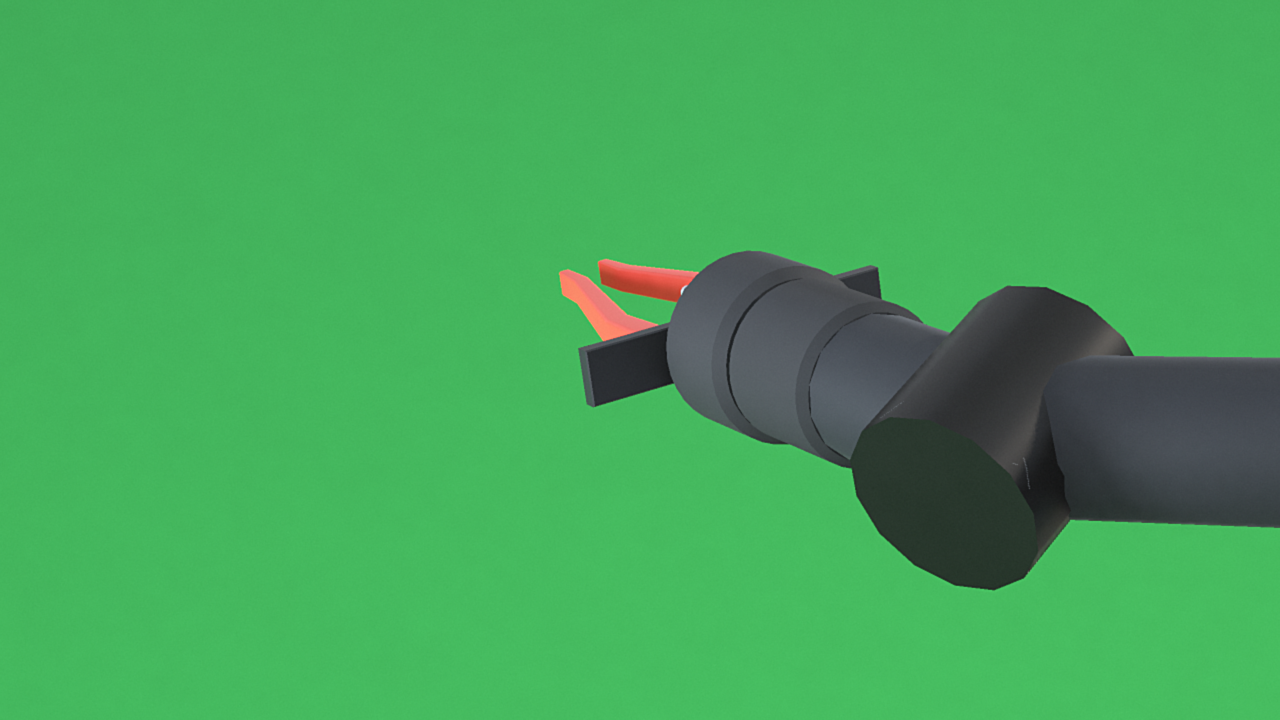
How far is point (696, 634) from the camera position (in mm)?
2653

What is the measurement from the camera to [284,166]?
10.349ft

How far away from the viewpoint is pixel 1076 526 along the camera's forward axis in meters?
2.750

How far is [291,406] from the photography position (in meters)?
2.877

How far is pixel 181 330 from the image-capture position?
296.1 cm

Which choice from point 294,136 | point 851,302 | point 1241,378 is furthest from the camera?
point 294,136

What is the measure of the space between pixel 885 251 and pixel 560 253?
352 mm

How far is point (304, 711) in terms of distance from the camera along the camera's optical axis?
2588 mm

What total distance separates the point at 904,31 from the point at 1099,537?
82.4 cm

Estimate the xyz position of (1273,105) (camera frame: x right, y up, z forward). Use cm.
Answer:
(72.5, 29.1, 322.3)

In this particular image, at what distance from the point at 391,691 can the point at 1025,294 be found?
1.832 metres

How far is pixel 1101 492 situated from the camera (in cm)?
80.0

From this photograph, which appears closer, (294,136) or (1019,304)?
(1019,304)

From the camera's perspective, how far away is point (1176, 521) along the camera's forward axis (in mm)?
804

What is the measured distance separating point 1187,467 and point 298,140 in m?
2.478

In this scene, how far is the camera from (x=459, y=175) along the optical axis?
3141mm

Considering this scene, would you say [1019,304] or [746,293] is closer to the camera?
[1019,304]

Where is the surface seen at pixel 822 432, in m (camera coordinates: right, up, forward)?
(0.057, -0.023, 0.885)

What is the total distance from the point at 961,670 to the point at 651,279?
5.357 feet

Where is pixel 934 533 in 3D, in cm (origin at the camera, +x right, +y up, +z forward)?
(8.6, -5.1, 82.3)

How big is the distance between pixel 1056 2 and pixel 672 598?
1.055m

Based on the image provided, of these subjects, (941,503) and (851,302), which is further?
(851,302)

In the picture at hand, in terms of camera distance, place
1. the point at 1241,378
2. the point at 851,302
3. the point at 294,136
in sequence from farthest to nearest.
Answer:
the point at 294,136 → the point at 851,302 → the point at 1241,378
